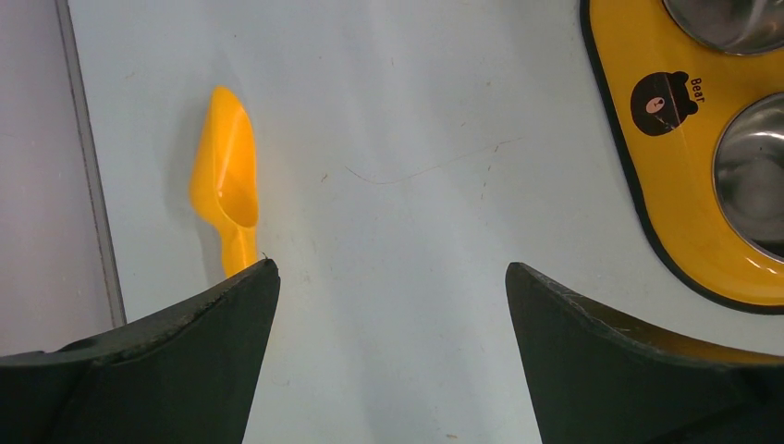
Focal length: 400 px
The gripper's remaining advance to be level with the scoop at (224, 199) is 136 mm.
Laterally, the scoop at (224, 199) lies away from the gripper tips by 134 mm to the left.
